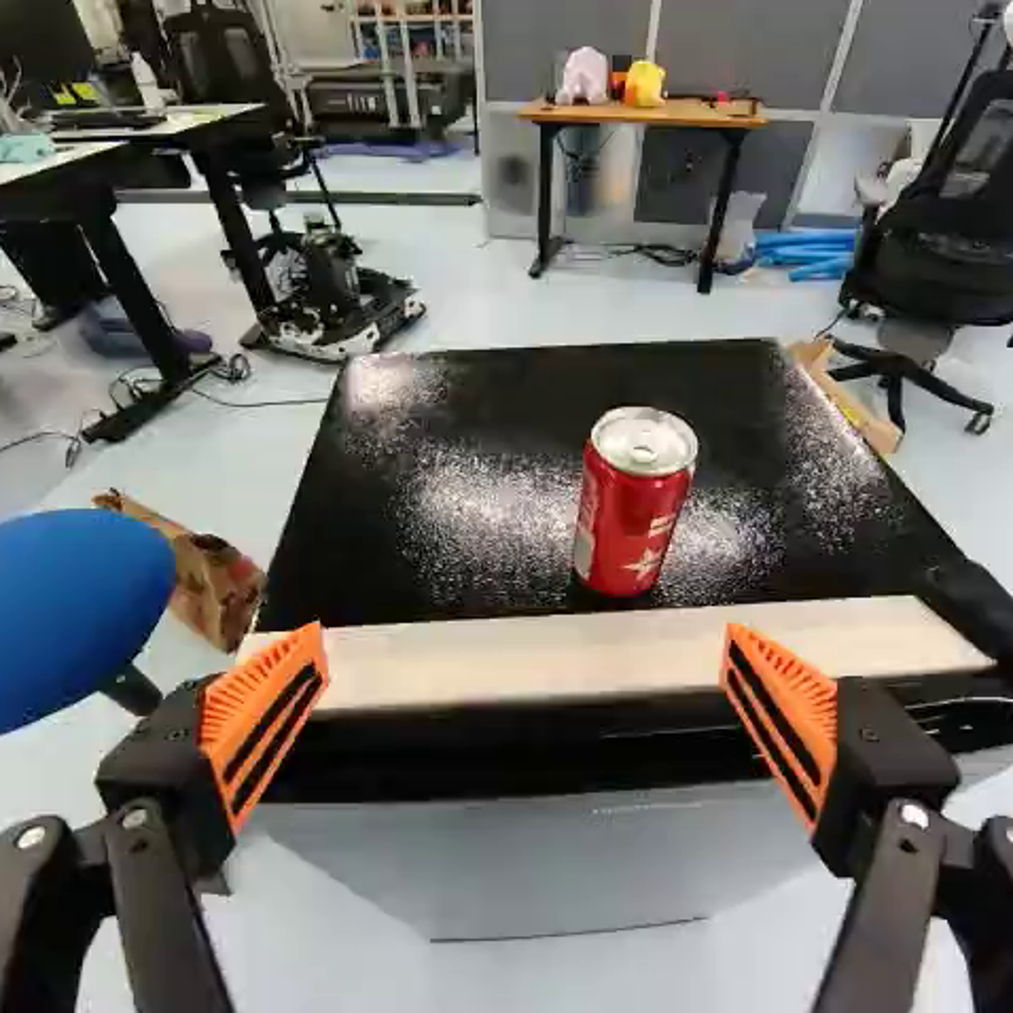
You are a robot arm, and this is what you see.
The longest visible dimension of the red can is 11 centimetres.
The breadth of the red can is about 5 centimetres.
